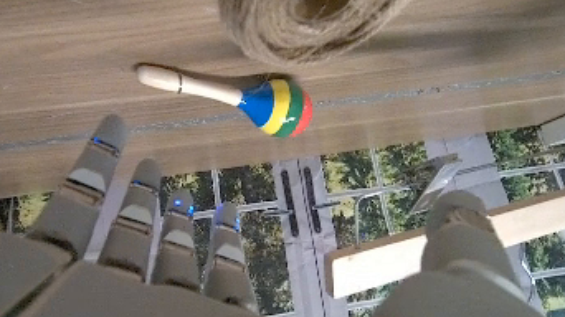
What's the depth of point column 245, row 149 in this frame? No need to be exact. Tell me briefly.

It's about 629 millimetres away.

By what amount is point column 506, row 89 deeper than point column 349, row 65? No need to be exact. Tell me briefly.

Something like 194 millimetres.

Estimate, in the real 3D scene, the distance from point column 349, row 65 to point column 271, row 94. No need to be exact. Tell me briefly.

~95 millimetres

